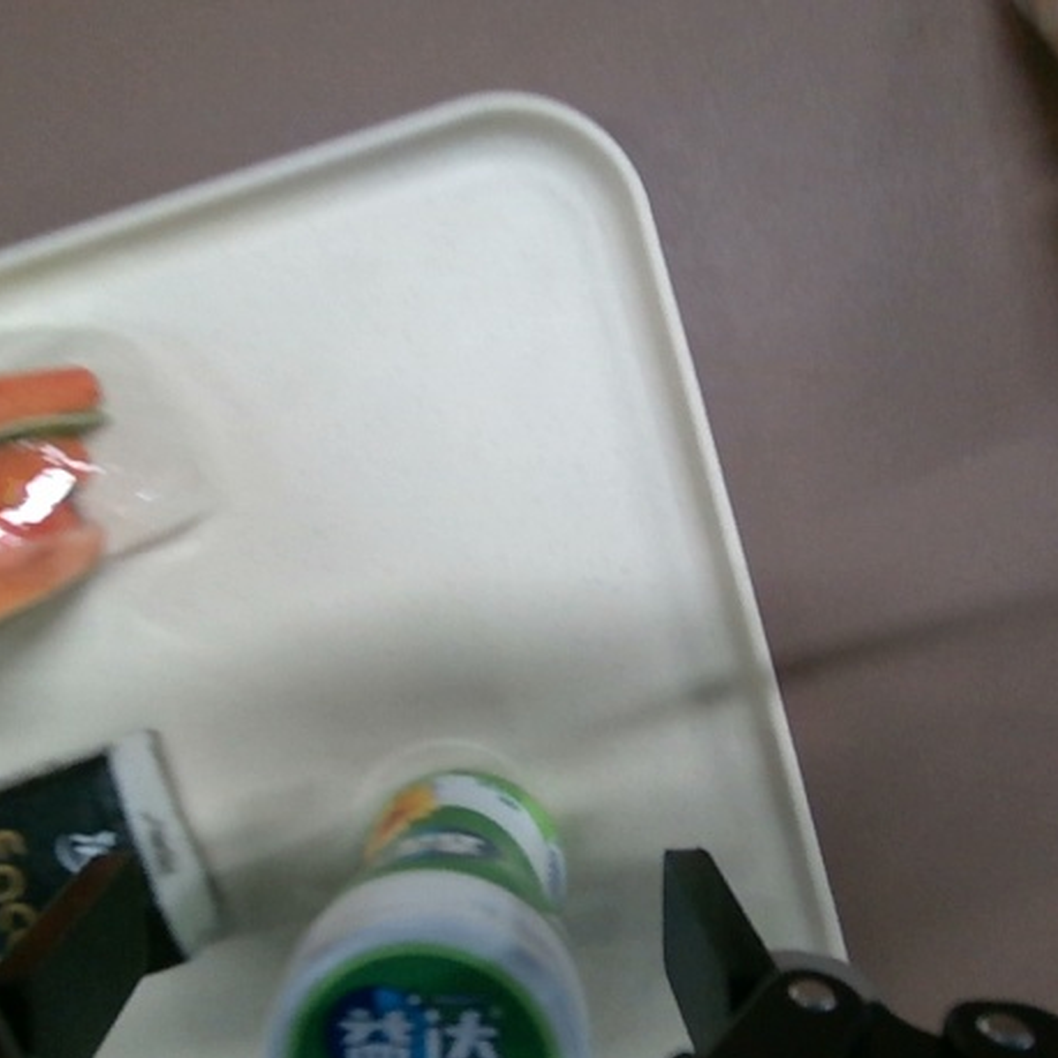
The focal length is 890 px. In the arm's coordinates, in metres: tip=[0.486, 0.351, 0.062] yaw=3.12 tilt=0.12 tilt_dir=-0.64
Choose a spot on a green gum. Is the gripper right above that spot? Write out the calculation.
Green gum: pixel (439, 980)
Where the gripper would land: (410, 859)
Error right in the image ≈ 0.007 m
Error up in the image ≈ -0.011 m
Image right, in the arm's axes = (cos(yaw), sin(yaw)) = (cos(3.12), sin(3.12)) = (-1.000, 0.022)
Image up, in the arm's axes = (-sin(yaw), cos(yaw)) = (-0.022, -1.000)
Move = error right · image right + error up · image up = 0.007 · (-1.000, 0.022) + (-0.011) · (-0.022, -1.000) = (-0.007, 0.011) m
New position = tip + move = (0.486, 0.351) + (-0.007, 0.011) = (0.479, 0.362) m
Distance to move = √((-0.007)² + 0.011²) = 0.013 m
Lined up (within 0.02 m)? 0.013 < 0.02, so yes
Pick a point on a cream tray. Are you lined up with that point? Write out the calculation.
Cream tray: pixel (480, 346)
Where the gripper would land: (410, 859)
Error right in the image ≈ 0.009 m
Error up in the image ≈ 0.100 m
Image right, in the arm's axes = (cos(yaw), sin(yaw)) = (cos(3.12), sin(3.12)) = (-1.000, 0.022)
Image up, in the arm's axes = (-sin(yaw), cos(yaw)) = (-0.022, -1.000)
Move = error right · image right + error up · image up = 0.009 · (-1.000, 0.022) + 0.100 · (-0.022, -1.000) = (-0.011, -0.100) m
New position = tip + move = (0.486, 0.351) + (-0.011, -0.100) = (0.475, 0.251) m
Distance to move = √((-0.011)² + (-0.100)²) = 0.101 m
Lined up (within 0.02 m)? 0.101 ≥ 0.02, so no
